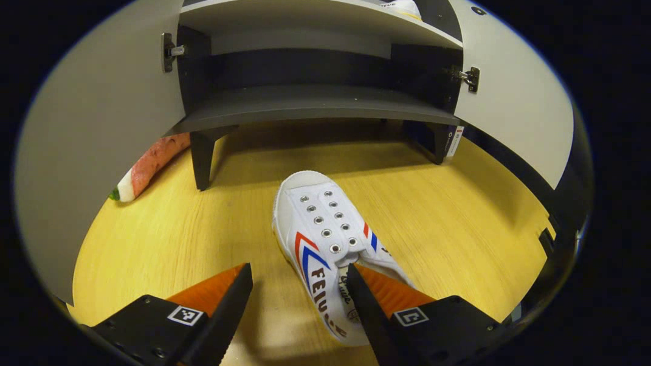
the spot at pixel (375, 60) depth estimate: 37.5 cm
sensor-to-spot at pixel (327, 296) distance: 12.3 cm
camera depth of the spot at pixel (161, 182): 25.1 cm
